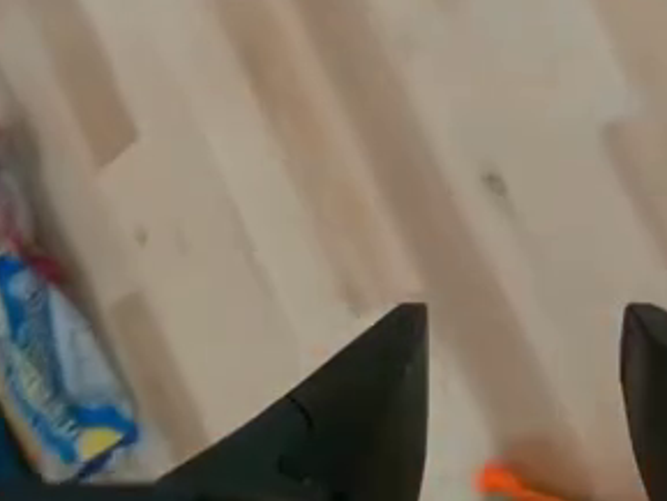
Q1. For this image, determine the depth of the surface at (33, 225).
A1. The distance from the camera to the surface at (33, 225) is 51.8 cm.

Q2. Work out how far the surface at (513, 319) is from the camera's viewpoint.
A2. Along the camera's viewing axis, the surface at (513, 319) is 32.6 cm out.

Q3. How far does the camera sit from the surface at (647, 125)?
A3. The estimated depth of the surface at (647, 125) from the camera is 27.4 cm.

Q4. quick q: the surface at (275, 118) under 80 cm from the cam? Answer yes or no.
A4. yes

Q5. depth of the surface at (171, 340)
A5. Relative to the camera, the surface at (171, 340) sits at a depth of 46.2 cm.

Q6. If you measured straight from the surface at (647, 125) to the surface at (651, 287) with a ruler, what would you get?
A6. The distance separating the surface at (647, 125) and the surface at (651, 287) is roughly 6.5 cm.

